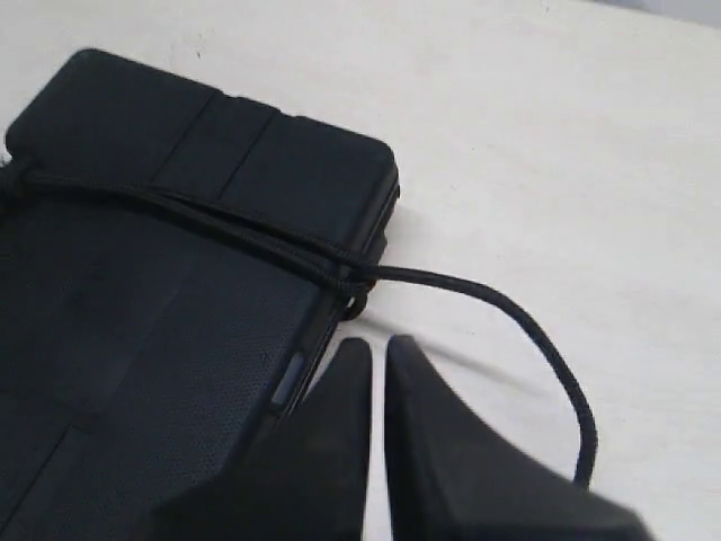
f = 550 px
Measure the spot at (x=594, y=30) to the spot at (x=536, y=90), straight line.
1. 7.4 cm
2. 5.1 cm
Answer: 1.
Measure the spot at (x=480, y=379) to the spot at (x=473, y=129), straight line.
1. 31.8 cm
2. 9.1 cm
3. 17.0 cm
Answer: 3.
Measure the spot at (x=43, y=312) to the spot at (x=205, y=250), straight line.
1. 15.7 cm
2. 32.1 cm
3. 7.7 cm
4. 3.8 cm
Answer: 3.
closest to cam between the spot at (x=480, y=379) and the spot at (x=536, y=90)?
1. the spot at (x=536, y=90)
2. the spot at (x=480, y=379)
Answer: 2.
